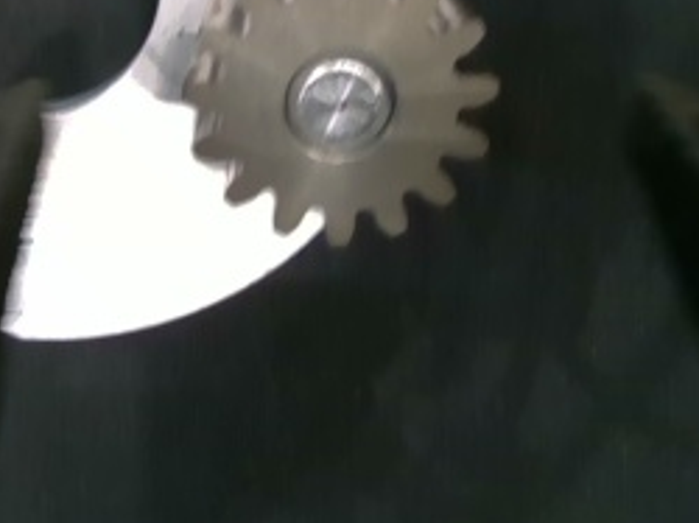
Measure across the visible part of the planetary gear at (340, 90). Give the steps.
True size ≈ 4.0 cm
Opposite edges: (213, 14), (453, 158)
Size in the image = sqrt((453 - 213)^2 + (158 - 14)^2) = 280 px
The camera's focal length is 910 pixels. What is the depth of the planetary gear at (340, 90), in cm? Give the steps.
Distance from the camera = focal length * true size / size in the image = 910 * 4.0 / 280 = 13.0 cm
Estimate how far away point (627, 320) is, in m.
0.175
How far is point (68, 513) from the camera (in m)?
0.194
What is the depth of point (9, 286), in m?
0.107
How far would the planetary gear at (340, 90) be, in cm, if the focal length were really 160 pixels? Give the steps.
Distance from the camera = focal length * true size / size in the image = 160 * 4.0 / 280 = 2.3 cm
